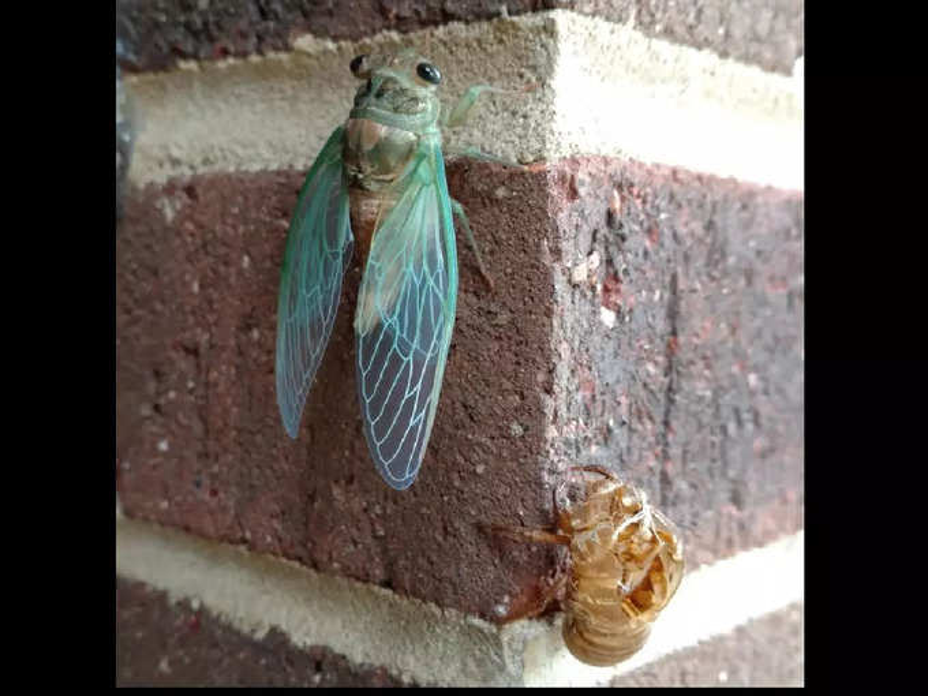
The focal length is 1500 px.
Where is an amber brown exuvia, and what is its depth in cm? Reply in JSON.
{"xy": [610, 567], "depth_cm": 18.5}
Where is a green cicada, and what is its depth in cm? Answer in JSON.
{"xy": [395, 259], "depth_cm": 19.5}
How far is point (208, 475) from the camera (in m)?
0.215
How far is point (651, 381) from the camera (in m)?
0.191
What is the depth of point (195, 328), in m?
0.216
